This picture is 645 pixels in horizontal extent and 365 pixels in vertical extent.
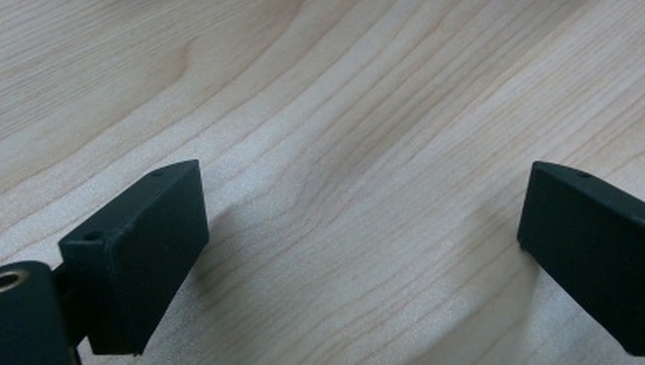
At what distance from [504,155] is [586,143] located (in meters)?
0.028

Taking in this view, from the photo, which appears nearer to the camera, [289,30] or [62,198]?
[62,198]

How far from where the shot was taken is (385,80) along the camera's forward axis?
4.95 inches

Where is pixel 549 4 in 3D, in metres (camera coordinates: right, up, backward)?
(0.092, 0.072, -0.141)

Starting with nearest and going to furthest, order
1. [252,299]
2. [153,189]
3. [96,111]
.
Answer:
1. [153,189]
2. [252,299]
3. [96,111]

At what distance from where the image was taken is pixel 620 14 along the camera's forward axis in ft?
0.451

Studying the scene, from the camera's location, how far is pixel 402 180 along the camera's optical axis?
0.109 m

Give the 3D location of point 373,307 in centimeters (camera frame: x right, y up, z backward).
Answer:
(1.3, -3.3, -9.4)

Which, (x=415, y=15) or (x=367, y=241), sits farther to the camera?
(x=415, y=15)

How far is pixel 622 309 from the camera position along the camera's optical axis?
0.064m

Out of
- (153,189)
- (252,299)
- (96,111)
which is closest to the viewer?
(153,189)

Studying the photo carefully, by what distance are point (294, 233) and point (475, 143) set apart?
0.210ft

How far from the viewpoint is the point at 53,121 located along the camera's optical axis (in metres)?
0.122

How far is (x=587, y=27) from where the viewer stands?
135mm

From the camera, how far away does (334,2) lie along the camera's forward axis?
0.143 meters

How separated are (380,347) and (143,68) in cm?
12.1

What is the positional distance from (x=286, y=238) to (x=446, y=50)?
91 millimetres

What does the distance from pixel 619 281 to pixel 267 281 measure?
3.05 inches

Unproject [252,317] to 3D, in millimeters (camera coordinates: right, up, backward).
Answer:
(-18, -35, -94)

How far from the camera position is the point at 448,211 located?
0.343 feet

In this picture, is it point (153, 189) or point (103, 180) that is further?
point (103, 180)

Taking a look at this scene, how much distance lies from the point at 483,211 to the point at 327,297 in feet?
0.169

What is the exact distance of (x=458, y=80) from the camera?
12.5 centimetres
